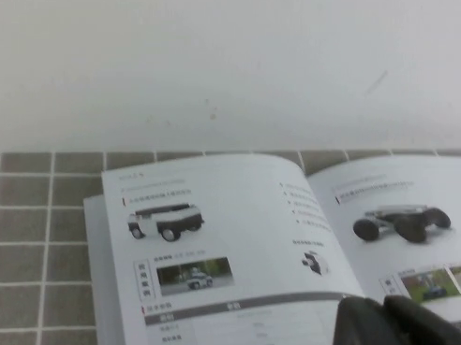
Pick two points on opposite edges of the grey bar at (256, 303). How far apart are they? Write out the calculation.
Actual span ≈ 16.0 cm
Edge pixels: (144, 319), (343, 292)
Apparent span = sqrt((343 - 144)^2 + (319 - 292)^2) = 201 px
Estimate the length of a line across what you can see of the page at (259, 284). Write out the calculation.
Actual span ≈ 19.5 cm
Edge pixels: (119, 304), (352, 272)
Apparent span = sqrt((352 - 119)^2 + (304 - 272)^2) = 235 px
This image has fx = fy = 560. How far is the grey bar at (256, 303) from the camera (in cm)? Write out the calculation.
Distance from the camera = focal length * actual span / apparent span = 560 * 16.0 / 201 = 44.6 cm
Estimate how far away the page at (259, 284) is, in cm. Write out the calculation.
Distance from the camera = focal length * actual span / apparent span = 560 * 19.5 / 235 = 46.5 cm
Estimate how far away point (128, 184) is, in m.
0.529
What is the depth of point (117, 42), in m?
0.459
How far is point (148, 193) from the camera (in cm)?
51.9
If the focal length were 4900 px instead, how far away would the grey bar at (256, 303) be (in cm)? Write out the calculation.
Distance from the camera = focal length * actual span / apparent span = 4900 * 16.0 / 201 = 390.0 cm
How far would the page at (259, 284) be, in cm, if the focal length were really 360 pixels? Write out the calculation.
Distance from the camera = focal length * actual span / apparent span = 360 * 19.5 / 235 = 29.9 cm
